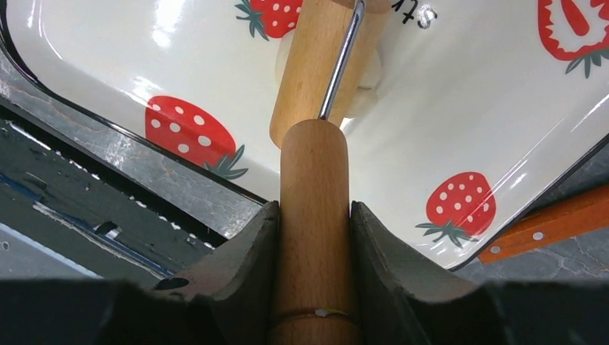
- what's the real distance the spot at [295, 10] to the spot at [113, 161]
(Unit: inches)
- 7.5 in
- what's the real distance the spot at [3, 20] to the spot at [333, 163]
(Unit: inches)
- 9.8 in
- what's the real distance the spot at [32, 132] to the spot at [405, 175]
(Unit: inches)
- 11.3 in
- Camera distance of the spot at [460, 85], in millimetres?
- 224 mm
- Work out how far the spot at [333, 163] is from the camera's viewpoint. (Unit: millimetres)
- 148 mm
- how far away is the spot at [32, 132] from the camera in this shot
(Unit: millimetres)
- 304 mm
